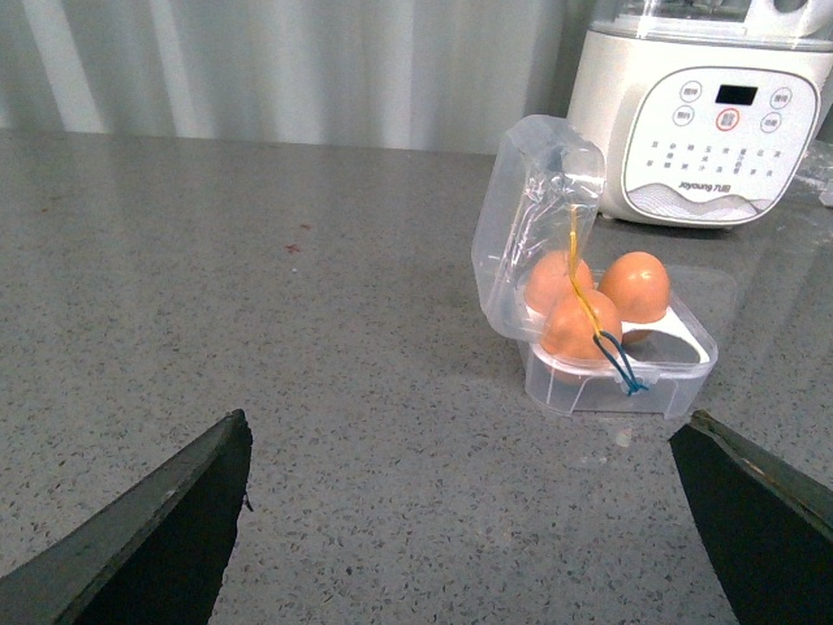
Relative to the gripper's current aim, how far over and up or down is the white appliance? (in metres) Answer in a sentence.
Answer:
The offset is 0.227 metres to the right and 0.013 metres up.
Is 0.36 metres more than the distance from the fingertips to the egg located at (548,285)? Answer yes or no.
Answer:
Yes
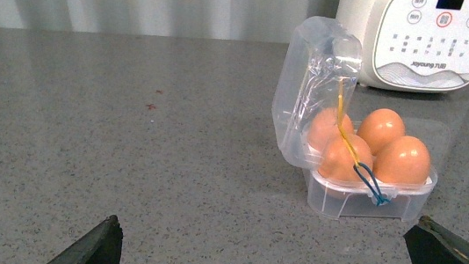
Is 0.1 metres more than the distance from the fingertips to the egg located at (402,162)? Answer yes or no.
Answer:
No
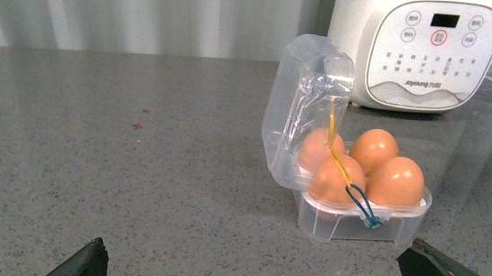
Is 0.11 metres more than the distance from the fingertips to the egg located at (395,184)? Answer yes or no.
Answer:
No
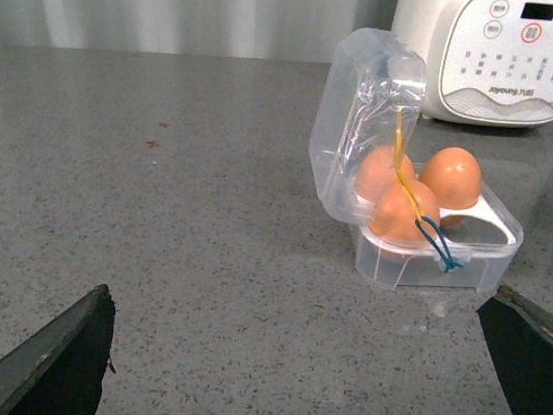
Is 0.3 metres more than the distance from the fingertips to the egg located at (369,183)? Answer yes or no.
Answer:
Yes
